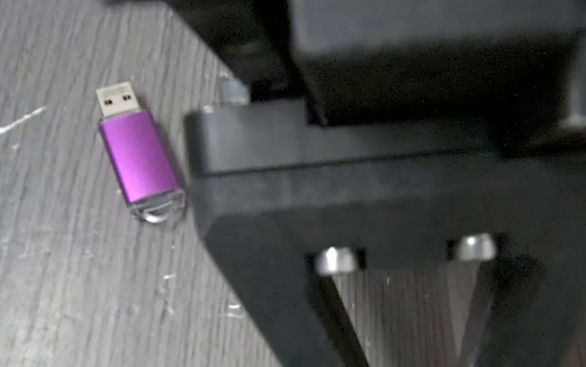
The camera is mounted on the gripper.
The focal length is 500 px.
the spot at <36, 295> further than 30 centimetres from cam No
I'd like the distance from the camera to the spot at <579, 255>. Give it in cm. ~6.8 centimetres
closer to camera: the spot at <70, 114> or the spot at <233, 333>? The spot at <233, 333>
